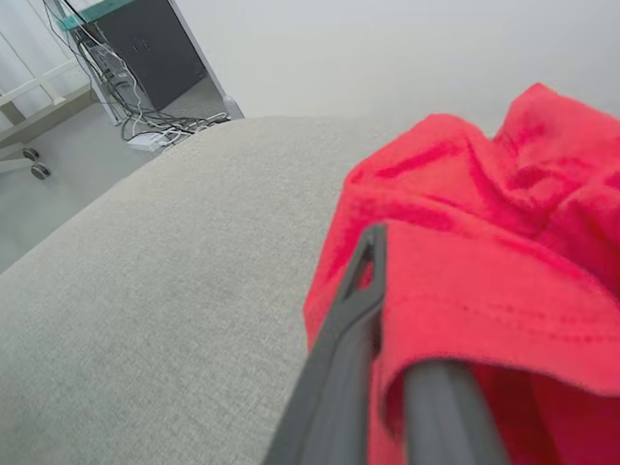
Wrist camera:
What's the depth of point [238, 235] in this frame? Point [238, 235] appears at a camera distance of 34.5 cm.
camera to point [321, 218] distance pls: The distance between the lens and point [321, 218] is 31.7 cm.
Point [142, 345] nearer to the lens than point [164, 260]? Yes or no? yes
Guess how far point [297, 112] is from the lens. From the viewpoint of this photo, point [297, 112] is 99.1 cm away.
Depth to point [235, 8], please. The photo places point [235, 8] at a depth of 88.9 cm.
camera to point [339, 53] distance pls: The photo places point [339, 53] at a depth of 78.8 cm.
